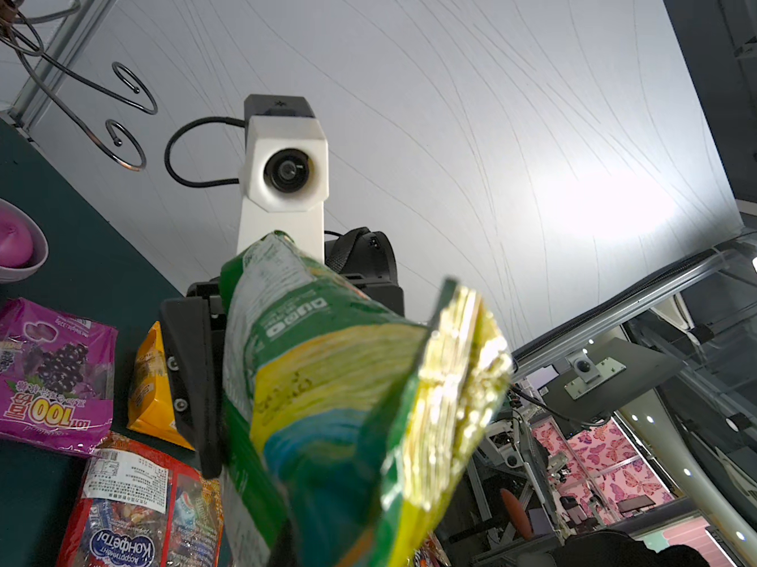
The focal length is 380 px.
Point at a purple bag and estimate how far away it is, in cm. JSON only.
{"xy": [38, 399], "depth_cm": 40.8}
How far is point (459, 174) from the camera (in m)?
0.720
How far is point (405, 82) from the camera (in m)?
0.659
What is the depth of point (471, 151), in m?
0.700
